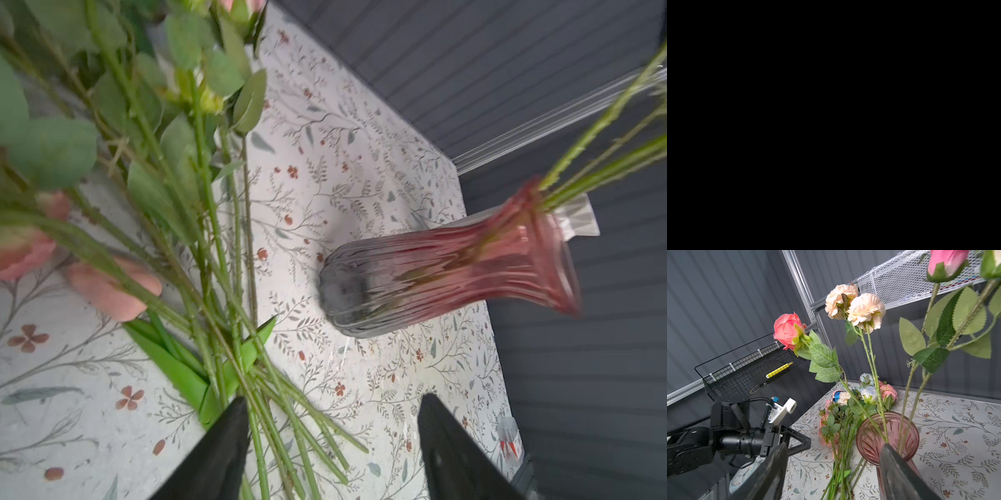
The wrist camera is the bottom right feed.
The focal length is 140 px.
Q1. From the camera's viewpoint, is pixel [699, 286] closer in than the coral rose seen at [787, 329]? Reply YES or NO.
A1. NO

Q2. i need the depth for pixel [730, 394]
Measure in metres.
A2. 0.60 m

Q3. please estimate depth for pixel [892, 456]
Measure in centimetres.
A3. 8 cm

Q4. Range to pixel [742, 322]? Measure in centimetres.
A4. 62 cm

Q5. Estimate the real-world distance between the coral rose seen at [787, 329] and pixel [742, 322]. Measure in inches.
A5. 19 in

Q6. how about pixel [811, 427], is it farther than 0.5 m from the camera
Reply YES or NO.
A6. YES

